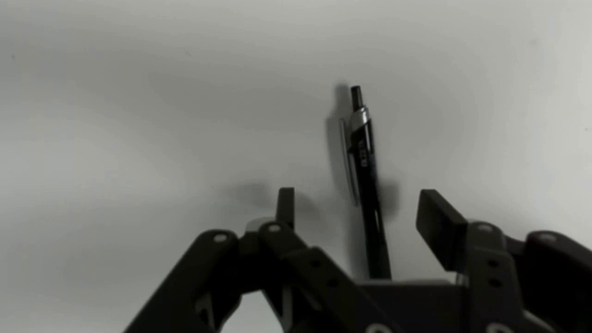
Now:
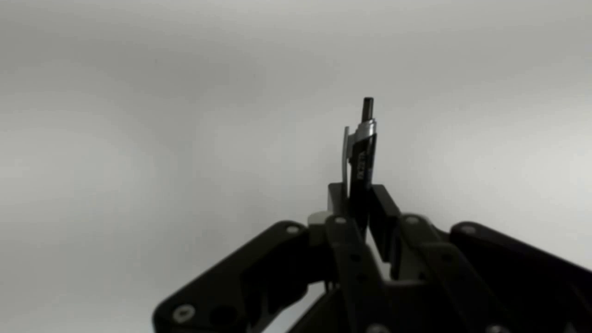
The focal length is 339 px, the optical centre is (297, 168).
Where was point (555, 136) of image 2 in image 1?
out of view
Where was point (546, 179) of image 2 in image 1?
out of view
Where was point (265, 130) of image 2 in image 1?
[228, 140]
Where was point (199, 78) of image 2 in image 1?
[99, 76]
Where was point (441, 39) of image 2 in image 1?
out of view
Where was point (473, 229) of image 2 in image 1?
on the gripper
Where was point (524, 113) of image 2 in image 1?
out of view
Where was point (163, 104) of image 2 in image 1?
[55, 129]
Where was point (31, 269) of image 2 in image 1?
out of view
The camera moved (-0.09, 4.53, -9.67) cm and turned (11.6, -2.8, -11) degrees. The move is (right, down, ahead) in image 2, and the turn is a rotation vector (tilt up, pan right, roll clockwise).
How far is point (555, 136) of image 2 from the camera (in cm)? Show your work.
In image 1: out of view, so can't triangulate
Depth ≈ 25.2 cm
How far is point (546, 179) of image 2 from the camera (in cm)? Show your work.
In image 1: out of view, so can't triangulate
Depth ≈ 25.6 cm
